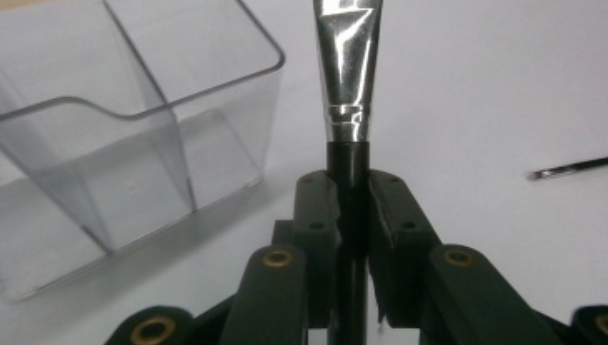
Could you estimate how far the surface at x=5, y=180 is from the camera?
0.098 meters.
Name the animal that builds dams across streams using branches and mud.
The beaver
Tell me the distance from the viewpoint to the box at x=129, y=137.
0.110 meters.
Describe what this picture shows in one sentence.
A black gripper holds a dark-handled brush with a shiny metal ferrule above a white surface, with a clear plastic divided container on the left and the tip of another thin dark-handled tool on the right.
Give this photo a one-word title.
Grasped
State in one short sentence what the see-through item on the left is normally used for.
It is used for storing and sorting small items.
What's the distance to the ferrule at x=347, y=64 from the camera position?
0.086 meters.
